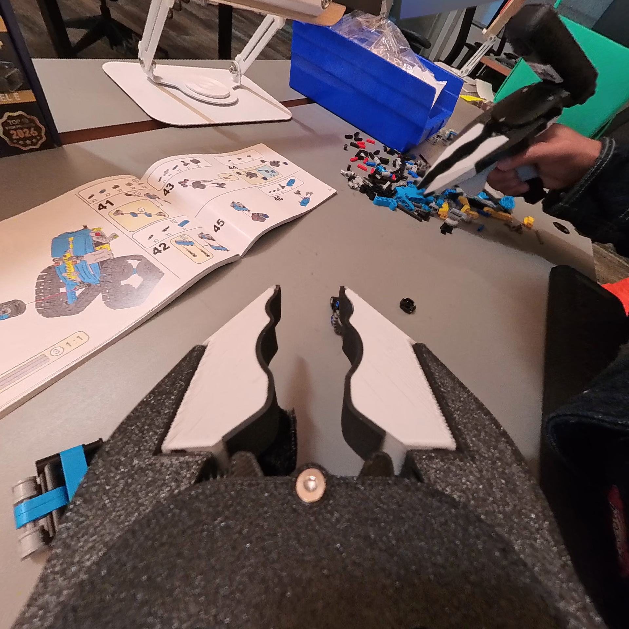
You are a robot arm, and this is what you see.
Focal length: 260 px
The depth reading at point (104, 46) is 170.4 centimetres.
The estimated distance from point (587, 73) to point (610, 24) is 656.1 centimetres.
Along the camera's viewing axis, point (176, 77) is 38.0 centimetres out.
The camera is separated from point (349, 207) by 33.6 centimetres.
